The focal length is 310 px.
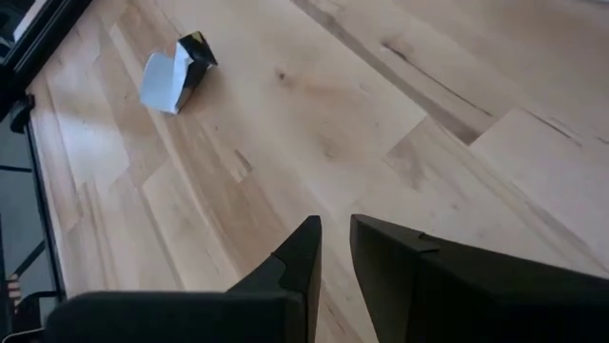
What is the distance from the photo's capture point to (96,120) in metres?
0.370

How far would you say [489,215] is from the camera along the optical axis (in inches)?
6.52

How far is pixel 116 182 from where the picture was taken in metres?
0.322

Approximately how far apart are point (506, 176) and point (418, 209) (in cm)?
5.0

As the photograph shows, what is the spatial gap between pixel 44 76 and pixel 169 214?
39.3cm

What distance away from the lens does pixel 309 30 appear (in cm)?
25.3

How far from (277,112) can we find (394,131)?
0.096 m

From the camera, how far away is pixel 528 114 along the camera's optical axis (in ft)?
0.554

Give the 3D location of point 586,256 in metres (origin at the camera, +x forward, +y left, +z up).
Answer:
(0.144, -0.133, -0.039)

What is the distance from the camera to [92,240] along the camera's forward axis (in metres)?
0.317

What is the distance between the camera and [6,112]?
1.627ft

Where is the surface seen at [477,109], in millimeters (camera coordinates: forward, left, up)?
(181, -102, 39)

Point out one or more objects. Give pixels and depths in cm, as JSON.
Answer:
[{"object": "white scrap", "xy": [175, 73], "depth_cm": 27.9}]

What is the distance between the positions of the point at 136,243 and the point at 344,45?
254 millimetres

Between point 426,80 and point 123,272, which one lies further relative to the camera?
point 123,272

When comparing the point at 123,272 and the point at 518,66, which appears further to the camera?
the point at 123,272

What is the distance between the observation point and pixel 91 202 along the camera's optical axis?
0.334 m

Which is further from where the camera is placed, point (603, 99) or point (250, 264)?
point (250, 264)
